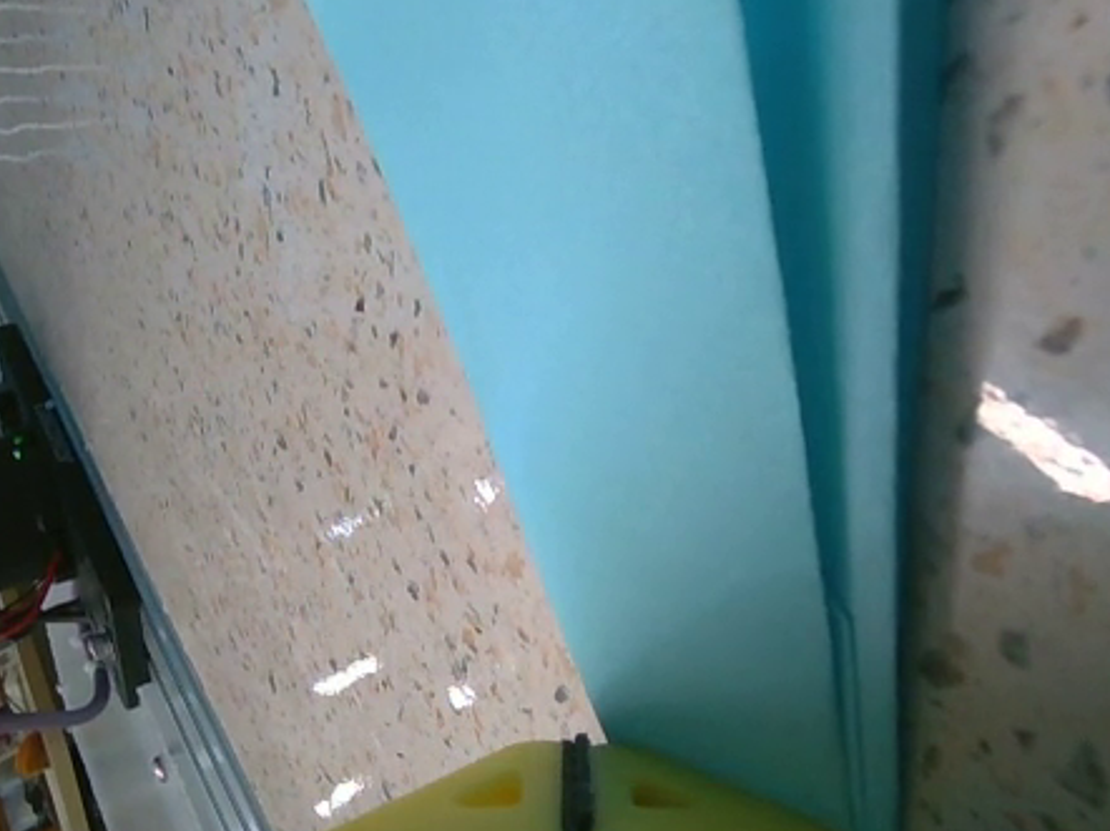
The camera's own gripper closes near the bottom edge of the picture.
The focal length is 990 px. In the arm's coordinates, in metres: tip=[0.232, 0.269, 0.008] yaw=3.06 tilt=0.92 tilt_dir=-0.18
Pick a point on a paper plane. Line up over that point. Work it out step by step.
Paper plane: at (591, 272)
Going straight down, the gripper lands at: (629, 771)
Error right in the image ≈ 0.000 m
Error up in the image ≈ 0.050 m
Image right, in the arm's axes = (cos(yaw), sin(yaw)) = (cos(3.06), sin(3.06)) = (-0.997, 0.082)
Image up, in the arm's axes = (-sin(yaw), cos(yaw)) = (-0.082, -0.997)
Move = error right × image right + error up × image up = 0.000 × (-0.997, 0.082) + 0.050 × (-0.082, -0.997) = (-0.004, -0.050) m
New position = tip + move = (0.232, 0.269) + (-0.004, -0.050) = (0.228, 0.219) m
Distance to move = √((-0.004)² + (-0.050)²) = 0.050 m
Lined up before the move (within 0.02 m)? 0.050 ≥ 0.02, so no
